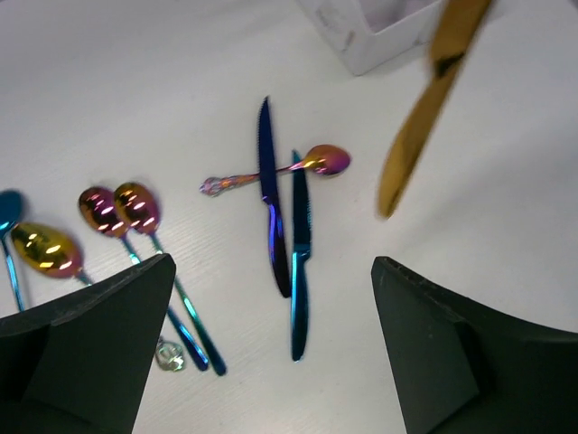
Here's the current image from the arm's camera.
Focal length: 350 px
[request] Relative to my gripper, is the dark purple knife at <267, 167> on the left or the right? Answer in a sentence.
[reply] With respect to the fingers, the dark purple knife at <267, 167> is located on the left.
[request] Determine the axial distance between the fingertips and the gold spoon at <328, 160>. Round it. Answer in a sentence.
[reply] In the pointing direction, the distance still to close between the jaws and the gold spoon at <328, 160> is 0.21m.
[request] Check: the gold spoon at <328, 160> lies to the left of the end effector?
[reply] No
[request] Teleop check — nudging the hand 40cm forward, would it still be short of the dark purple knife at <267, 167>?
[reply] No
